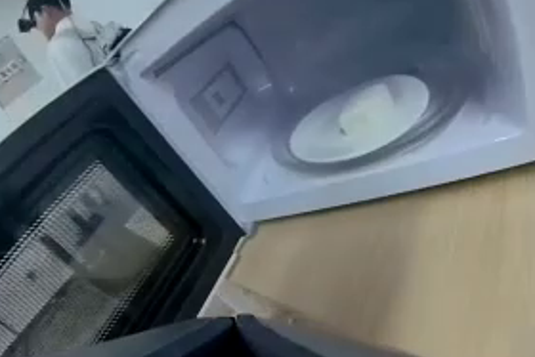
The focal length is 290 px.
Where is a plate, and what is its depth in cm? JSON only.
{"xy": [362, 121], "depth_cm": 26.7}
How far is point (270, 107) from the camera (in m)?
0.452
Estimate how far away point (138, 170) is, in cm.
26.6
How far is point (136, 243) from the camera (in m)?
0.257
